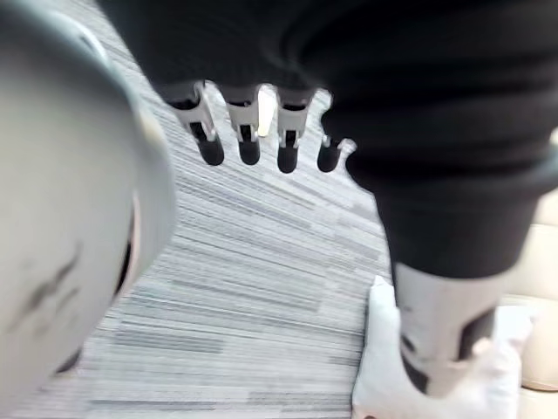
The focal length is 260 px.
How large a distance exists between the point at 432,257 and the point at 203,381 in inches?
24.37

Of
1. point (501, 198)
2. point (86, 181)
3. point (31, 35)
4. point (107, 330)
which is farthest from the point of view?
point (107, 330)

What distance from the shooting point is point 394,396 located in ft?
2.243

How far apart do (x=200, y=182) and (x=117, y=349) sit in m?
0.362

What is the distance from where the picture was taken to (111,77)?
0.416ft

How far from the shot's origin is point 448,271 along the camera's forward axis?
0.074 m

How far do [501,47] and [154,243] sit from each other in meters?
0.195

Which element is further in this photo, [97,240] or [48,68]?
[97,240]

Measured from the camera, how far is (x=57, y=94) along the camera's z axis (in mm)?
99

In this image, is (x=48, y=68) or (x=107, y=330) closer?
(x=48, y=68)

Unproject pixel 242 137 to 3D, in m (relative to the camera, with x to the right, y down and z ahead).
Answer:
(-0.026, -0.049, 0.160)

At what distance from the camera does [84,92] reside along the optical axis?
0.357 feet

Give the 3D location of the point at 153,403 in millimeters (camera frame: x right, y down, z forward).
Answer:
(-254, 355, 503)

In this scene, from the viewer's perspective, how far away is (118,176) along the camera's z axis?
0.133 meters

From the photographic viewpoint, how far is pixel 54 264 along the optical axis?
0.359ft

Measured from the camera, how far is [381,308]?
0.779m

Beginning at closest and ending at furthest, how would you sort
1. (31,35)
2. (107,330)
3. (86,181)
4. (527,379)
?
(31,35) < (86,181) < (107,330) < (527,379)

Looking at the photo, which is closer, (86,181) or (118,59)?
(86,181)

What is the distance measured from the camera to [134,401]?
1.604 feet

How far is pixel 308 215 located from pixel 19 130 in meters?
0.653

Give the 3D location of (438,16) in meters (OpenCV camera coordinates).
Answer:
(0.024, -0.032, 0.041)

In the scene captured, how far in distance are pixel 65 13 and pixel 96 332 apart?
0.615 m

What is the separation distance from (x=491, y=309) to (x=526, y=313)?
0.728 m
